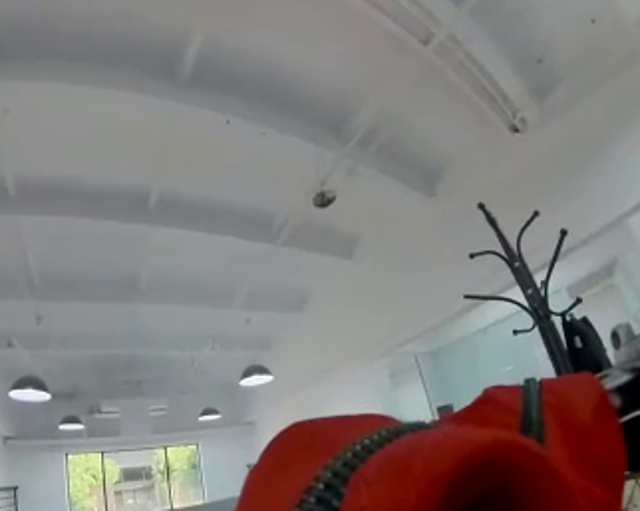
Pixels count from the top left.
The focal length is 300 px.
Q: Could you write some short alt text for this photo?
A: A tilted view up at a white beamed ceiling, with a red zippered fabric item and a black coat stand below.
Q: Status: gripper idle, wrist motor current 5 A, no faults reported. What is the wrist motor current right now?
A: 5 A
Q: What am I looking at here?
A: It's a bright indoor space with a white ceiling, dome-shaped hanging lamps and a window at the far end, seen from behind a red fabric item with a dark zipper, with a coat stand to the right.
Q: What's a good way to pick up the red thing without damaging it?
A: Grip a fold of the soft fabric gently and lift slowly, keeping clear of the zipper teeth so they don't snag.
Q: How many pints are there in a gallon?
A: There are 8 pints in a gallon.
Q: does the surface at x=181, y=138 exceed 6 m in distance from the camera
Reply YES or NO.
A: NO
